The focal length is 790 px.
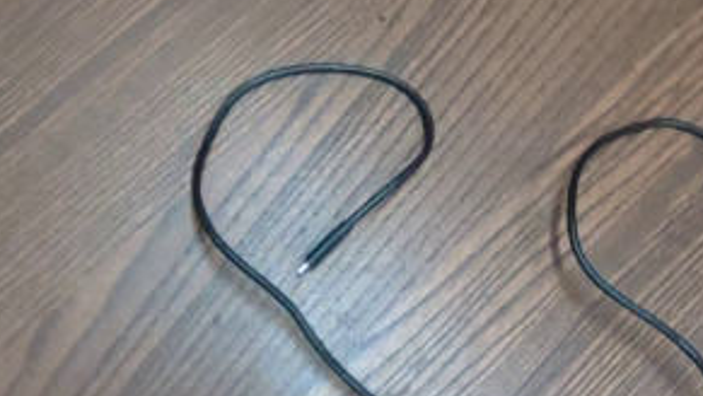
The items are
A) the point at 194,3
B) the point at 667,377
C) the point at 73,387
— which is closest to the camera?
the point at 73,387

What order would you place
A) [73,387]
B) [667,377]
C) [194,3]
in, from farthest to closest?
[194,3], [667,377], [73,387]

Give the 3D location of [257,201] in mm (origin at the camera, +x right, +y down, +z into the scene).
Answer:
(-50, 2, 417)

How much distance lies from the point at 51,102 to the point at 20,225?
7.0 centimetres

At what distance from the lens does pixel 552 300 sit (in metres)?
0.418

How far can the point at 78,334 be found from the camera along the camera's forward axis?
0.390m

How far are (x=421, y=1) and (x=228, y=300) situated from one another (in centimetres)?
20.5

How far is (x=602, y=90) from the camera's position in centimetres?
45.4

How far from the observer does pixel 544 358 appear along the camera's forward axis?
410 mm

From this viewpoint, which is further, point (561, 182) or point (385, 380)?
point (561, 182)

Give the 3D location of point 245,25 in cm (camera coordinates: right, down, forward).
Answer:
(-6.0, -9.8, 44.4)

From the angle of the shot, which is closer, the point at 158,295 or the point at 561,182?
the point at 158,295

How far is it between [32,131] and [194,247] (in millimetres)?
108

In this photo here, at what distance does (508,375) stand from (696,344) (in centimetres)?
10.5

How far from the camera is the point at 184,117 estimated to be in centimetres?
42.6

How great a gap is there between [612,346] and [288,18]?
252 mm

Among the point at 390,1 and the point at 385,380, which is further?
the point at 390,1

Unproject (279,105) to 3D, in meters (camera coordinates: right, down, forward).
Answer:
(-0.040, -0.051, 0.433)

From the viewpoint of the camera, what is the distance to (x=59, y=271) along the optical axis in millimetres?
397

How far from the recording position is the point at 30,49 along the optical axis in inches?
16.87

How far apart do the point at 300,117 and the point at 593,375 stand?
207mm

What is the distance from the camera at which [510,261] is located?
0.422m

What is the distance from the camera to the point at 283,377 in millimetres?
394
